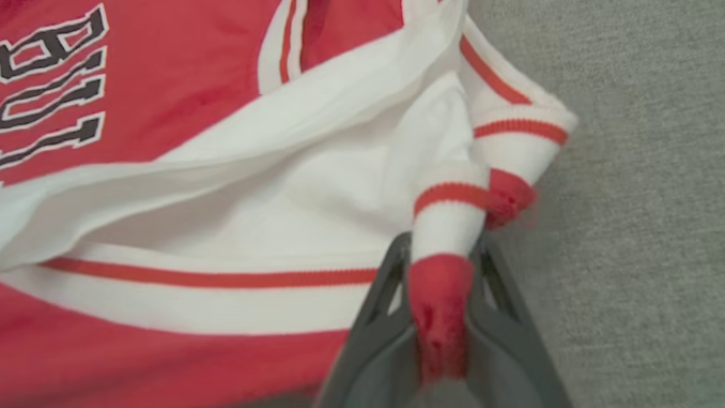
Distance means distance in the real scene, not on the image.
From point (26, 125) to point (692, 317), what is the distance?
23.4cm

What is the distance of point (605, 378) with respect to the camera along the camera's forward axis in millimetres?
112

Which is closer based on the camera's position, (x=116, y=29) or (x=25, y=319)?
(x=25, y=319)

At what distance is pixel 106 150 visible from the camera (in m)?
0.189

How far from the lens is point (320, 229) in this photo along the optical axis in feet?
0.447

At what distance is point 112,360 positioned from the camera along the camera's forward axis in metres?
0.139

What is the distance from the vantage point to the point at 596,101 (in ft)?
0.478

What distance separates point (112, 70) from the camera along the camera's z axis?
0.698 ft

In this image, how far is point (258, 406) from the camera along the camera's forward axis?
0.447ft

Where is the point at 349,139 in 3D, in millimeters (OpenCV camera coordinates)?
(-3, -17, 138)

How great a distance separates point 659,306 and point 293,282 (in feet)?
0.283

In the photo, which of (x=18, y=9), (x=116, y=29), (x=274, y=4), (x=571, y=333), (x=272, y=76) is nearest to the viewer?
(x=571, y=333)

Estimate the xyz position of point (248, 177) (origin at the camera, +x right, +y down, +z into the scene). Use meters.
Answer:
(-0.030, -0.007, 0.144)

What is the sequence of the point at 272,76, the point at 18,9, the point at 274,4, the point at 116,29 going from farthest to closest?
the point at 18,9
the point at 116,29
the point at 274,4
the point at 272,76

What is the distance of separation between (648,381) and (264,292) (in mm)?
91

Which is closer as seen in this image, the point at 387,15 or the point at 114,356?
the point at 114,356

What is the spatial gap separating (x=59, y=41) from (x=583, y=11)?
21.5 centimetres

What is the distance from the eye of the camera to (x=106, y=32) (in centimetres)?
22.8

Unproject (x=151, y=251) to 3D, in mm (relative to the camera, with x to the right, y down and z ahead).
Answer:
(-56, 13, 149)

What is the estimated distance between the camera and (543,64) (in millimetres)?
159

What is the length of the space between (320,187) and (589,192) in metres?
0.070

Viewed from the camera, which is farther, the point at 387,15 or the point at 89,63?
the point at 89,63

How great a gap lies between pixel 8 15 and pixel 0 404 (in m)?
0.204
